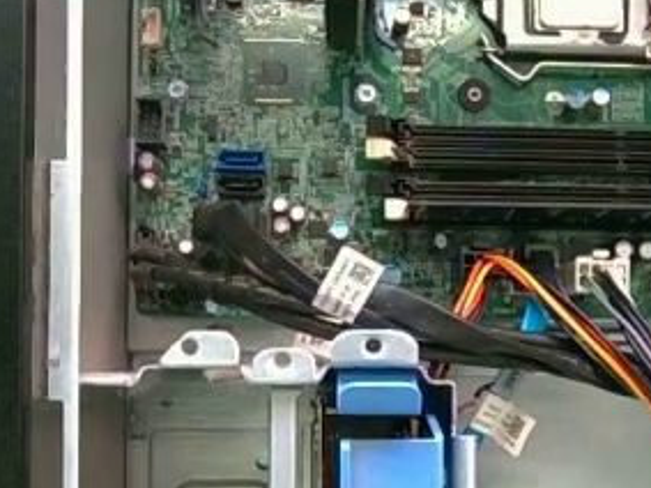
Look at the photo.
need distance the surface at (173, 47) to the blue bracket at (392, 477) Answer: 8.0 in
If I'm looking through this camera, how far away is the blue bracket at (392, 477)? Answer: 6.9 in
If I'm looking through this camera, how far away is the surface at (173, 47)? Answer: 13.1 in
